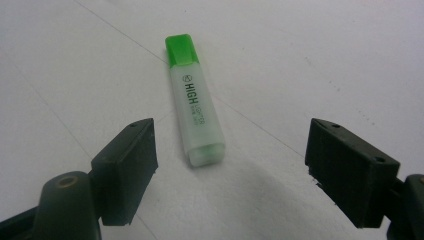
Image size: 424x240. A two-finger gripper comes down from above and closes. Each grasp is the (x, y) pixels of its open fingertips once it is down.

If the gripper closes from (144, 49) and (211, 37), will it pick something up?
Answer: No

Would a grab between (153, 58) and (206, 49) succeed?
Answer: No

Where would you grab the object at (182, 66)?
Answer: [[159, 98], [220, 87]]

